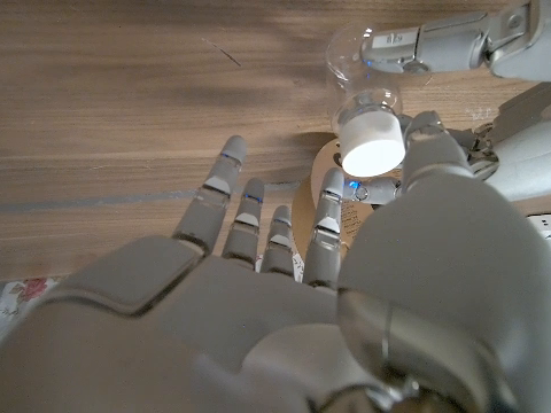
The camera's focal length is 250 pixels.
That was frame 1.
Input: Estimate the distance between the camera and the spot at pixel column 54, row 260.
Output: The depth is 21.0 inches.
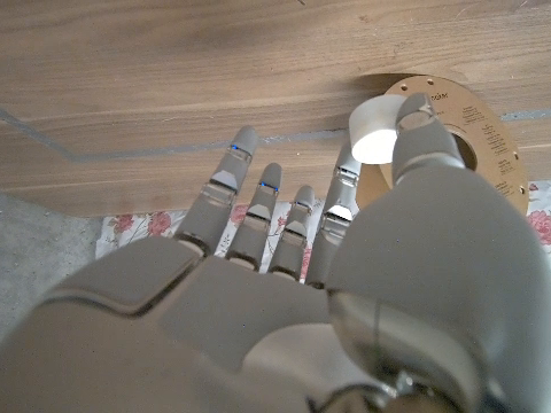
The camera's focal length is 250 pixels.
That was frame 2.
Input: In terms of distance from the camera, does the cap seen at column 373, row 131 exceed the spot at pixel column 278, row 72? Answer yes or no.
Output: No
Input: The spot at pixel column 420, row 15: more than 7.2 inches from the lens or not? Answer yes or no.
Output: Yes
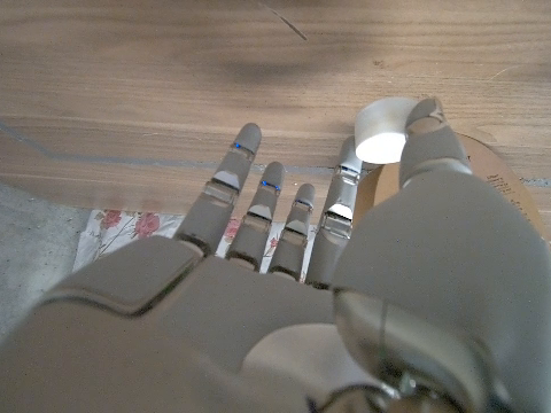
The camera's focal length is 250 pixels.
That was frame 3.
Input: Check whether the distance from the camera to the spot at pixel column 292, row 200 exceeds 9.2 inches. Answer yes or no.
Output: Yes
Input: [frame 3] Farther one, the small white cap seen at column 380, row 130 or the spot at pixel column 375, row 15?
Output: The spot at pixel column 375, row 15 is farther.
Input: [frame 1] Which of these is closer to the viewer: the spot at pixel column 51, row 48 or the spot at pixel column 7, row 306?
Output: It's the spot at pixel column 51, row 48.
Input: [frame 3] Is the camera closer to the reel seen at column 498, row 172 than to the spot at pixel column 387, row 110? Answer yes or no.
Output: No
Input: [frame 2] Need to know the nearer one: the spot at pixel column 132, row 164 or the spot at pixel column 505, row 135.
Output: The spot at pixel column 505, row 135 is closest.
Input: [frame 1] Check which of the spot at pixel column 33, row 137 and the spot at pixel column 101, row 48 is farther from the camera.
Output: The spot at pixel column 33, row 137 is farther.
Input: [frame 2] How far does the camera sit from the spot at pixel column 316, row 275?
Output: 4.4 inches or so.
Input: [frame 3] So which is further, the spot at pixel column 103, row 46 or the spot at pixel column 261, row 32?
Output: The farther one is the spot at pixel column 103, row 46.
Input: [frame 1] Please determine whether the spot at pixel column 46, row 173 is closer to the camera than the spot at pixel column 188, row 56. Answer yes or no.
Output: No
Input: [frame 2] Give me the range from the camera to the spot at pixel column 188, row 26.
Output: I'd say 10.0 inches.
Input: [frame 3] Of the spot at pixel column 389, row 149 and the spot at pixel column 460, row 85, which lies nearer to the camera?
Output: The spot at pixel column 389, row 149 is nearer.
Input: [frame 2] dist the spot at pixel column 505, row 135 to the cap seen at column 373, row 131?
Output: About 11.2 inches.
